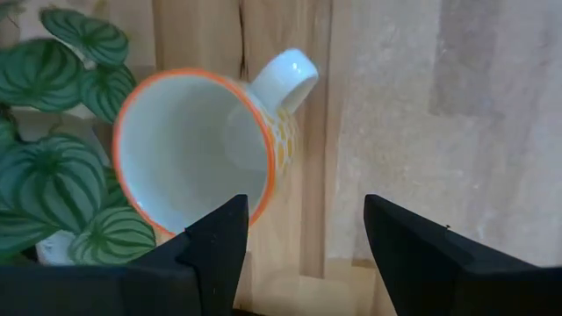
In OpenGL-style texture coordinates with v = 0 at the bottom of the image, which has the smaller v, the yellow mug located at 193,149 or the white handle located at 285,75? The yellow mug
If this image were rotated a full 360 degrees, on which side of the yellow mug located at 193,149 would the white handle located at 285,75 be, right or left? Right
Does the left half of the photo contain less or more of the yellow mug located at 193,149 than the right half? More
